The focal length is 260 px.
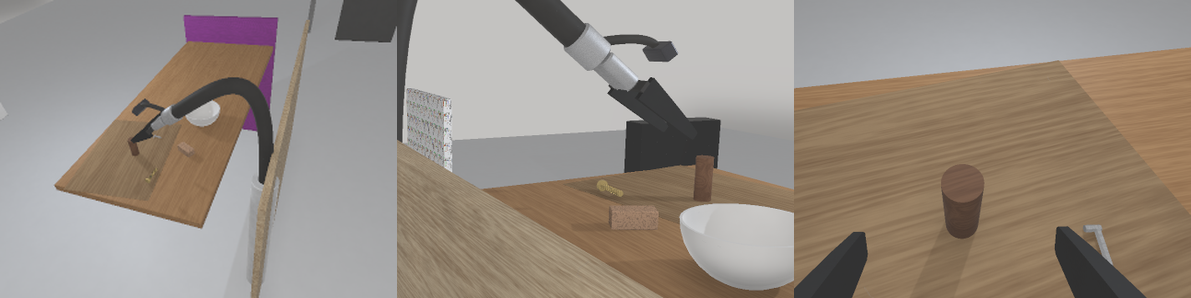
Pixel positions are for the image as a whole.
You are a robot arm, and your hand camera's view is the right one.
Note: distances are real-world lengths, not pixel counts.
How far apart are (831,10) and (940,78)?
6.064 ft

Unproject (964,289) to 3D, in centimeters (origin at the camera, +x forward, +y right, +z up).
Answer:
(20.0, -2.2, -10.7)

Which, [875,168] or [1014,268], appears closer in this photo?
[1014,268]

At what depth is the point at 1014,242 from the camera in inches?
8.89

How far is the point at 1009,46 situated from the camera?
1568mm

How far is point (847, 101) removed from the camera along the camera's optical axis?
30.2cm

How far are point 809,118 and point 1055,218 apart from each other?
11.15 inches

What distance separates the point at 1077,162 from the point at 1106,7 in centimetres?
205.9

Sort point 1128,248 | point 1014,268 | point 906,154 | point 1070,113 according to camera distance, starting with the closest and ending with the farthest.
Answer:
point 1014,268
point 1128,248
point 906,154
point 1070,113

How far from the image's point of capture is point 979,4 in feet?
6.048

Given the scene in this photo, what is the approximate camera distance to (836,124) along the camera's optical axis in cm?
28.0

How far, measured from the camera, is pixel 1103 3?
198.3cm

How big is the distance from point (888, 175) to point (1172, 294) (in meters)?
0.256

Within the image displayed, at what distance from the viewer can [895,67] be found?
1.369m

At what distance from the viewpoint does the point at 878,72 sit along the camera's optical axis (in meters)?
1.334

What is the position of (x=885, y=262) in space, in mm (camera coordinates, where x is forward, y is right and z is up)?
(204, -86, -91)
